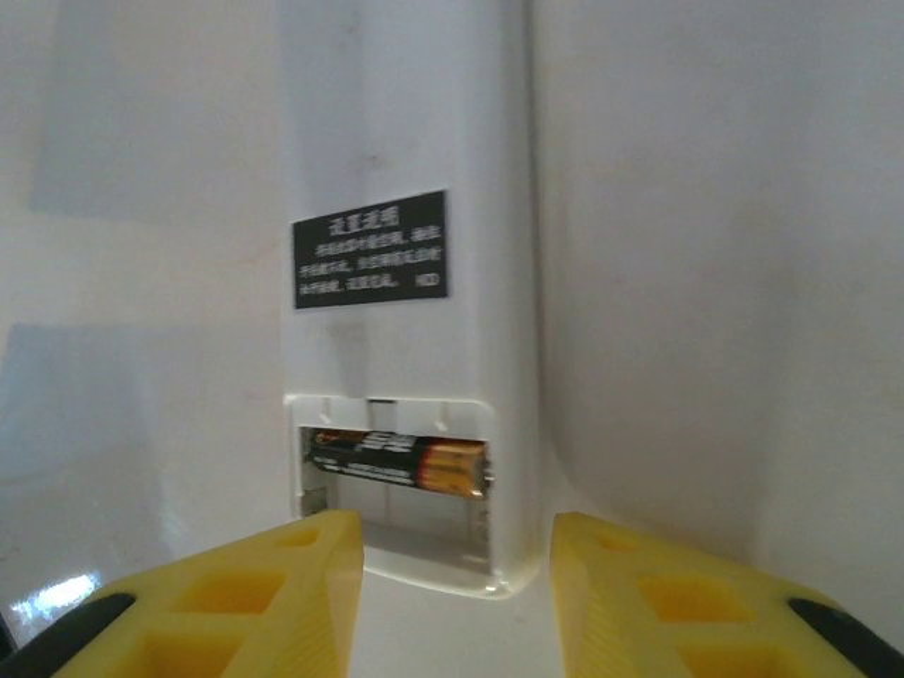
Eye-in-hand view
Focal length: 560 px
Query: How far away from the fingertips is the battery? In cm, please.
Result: 1.3
